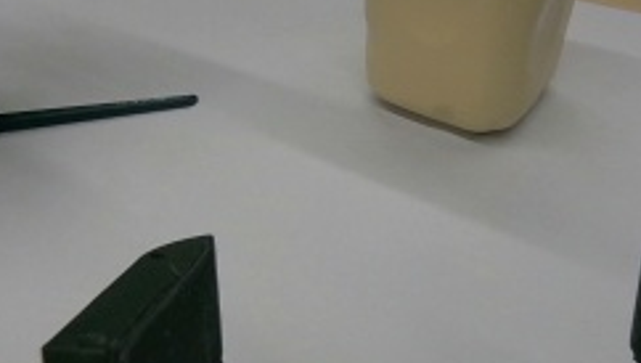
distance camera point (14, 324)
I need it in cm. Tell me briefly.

The camera is separated from point (14, 324) by 20.5 centimetres.

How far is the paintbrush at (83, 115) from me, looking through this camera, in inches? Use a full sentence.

The distance from the camera to the paintbrush at (83, 115) is 11.9 inches.

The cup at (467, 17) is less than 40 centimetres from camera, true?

yes

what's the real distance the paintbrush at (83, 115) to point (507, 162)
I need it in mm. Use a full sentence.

In the real scene, the paintbrush at (83, 115) and point (507, 162) are separated by 208 millimetres, point to point.

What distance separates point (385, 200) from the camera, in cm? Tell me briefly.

The depth of point (385, 200) is 24.6 centimetres.

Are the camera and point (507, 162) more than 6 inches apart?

yes

